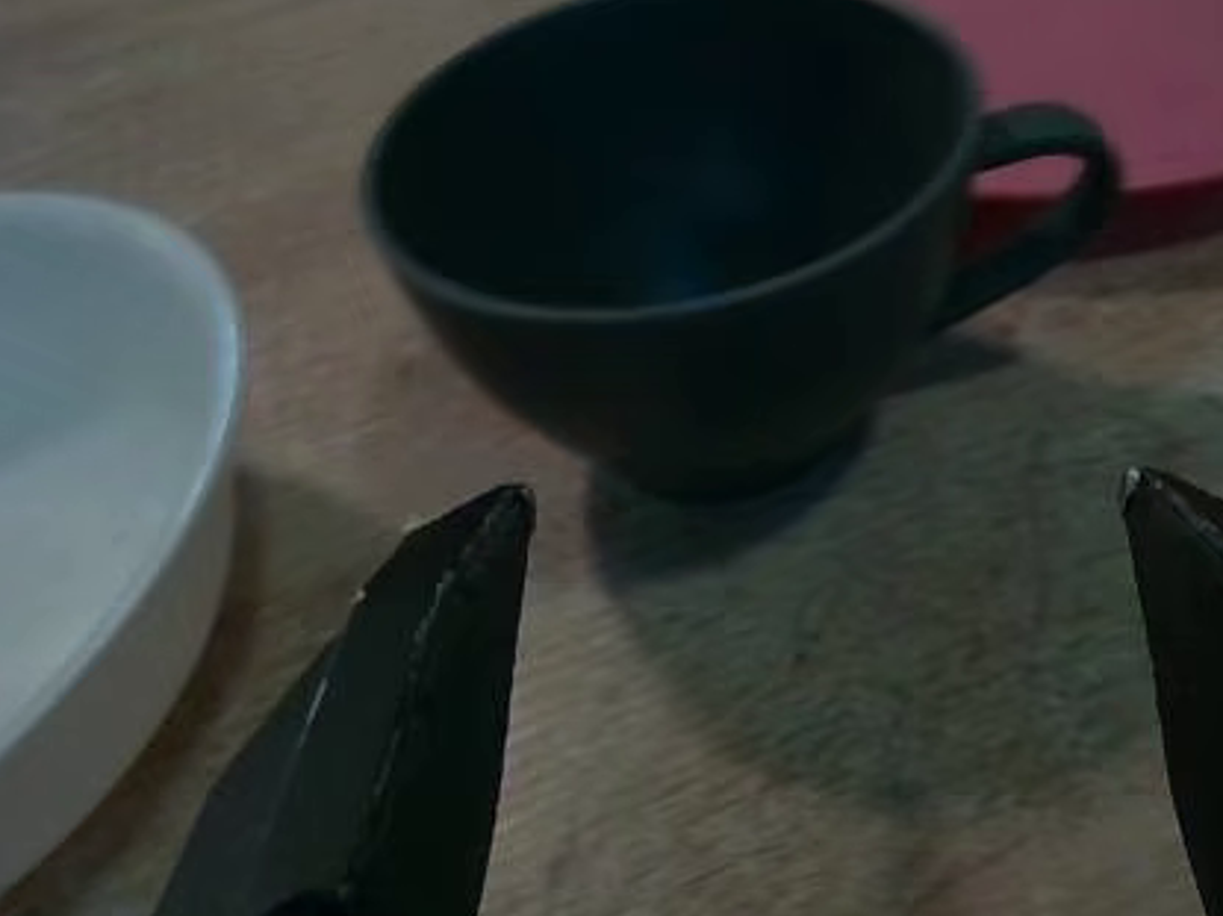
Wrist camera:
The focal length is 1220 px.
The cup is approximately nine centimetres in width.
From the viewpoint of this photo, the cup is twenty-three centimetres away.
